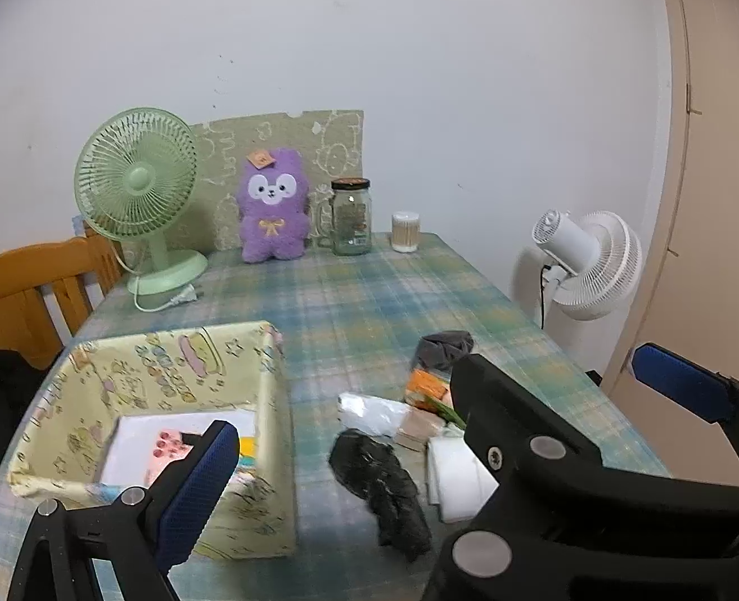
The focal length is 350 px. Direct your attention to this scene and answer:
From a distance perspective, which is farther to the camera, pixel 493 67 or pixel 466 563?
pixel 493 67

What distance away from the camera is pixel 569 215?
33.99 inches

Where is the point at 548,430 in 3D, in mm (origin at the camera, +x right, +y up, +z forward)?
(36, -26, 60)

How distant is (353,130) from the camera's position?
656 mm

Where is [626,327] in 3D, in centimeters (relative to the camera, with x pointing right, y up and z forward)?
(100.3, -8.5, 108.0)

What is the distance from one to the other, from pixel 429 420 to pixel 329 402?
0.102m

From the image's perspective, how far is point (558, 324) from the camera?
3.534 ft

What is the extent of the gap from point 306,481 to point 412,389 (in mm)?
113

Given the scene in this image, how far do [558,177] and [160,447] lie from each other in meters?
1.005

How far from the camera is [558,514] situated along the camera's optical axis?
4.2 cm

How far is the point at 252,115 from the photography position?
59.2 cm

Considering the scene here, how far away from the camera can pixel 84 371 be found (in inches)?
8.87

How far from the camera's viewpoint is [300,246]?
0.645 metres

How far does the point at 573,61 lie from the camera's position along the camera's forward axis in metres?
0.642

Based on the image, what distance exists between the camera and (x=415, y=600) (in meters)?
0.156

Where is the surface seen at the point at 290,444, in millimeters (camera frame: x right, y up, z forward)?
(-64, -114, 254)

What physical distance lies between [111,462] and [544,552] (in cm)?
34.3

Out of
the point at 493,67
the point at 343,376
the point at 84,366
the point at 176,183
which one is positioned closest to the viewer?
the point at 84,366

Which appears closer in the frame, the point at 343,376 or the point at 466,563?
the point at 466,563

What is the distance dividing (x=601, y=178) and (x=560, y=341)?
0.599 meters

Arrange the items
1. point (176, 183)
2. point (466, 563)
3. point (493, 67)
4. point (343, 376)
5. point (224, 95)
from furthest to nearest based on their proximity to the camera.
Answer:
point (493, 67), point (224, 95), point (176, 183), point (343, 376), point (466, 563)

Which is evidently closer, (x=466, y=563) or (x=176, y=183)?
(x=466, y=563)

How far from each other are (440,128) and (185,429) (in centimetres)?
72.8
